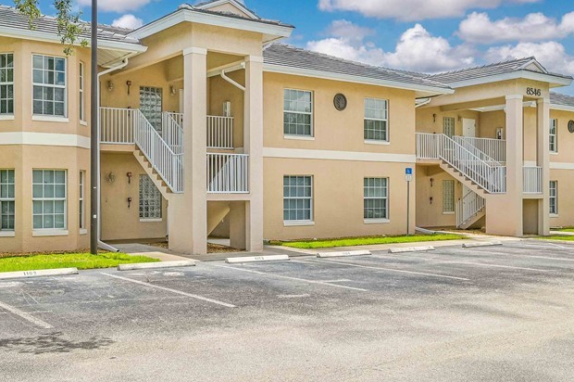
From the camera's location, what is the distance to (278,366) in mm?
7299

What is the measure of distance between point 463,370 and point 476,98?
2318cm

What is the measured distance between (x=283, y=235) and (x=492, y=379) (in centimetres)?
1674

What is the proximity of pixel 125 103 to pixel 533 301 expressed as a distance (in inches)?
574

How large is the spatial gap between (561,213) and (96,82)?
965 inches

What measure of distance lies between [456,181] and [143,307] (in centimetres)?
2357

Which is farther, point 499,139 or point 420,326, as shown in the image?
point 499,139

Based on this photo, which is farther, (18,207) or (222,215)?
(222,215)

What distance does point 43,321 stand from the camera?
9.40 m

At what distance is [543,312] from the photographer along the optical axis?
35.4ft

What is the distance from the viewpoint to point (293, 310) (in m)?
10.7

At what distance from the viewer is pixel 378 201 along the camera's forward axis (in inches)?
1045

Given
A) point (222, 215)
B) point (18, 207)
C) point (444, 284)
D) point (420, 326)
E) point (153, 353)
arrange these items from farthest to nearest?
point (222, 215), point (18, 207), point (444, 284), point (420, 326), point (153, 353)

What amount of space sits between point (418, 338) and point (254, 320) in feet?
7.85

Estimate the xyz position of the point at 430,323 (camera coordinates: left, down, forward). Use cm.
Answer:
(-201, 186, 982)

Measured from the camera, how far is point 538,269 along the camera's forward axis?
1667 cm

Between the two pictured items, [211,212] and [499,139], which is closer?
[211,212]

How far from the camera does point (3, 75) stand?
17873mm

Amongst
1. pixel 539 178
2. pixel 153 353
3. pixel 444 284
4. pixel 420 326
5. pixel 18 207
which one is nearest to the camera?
pixel 153 353

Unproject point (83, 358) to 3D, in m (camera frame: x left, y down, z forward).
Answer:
(2.26, 1.86, 7.42)

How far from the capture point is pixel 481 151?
30.3m

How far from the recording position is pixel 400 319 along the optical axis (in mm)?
10079

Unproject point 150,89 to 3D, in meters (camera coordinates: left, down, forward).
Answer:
(4.67, -3.46, 22.91)
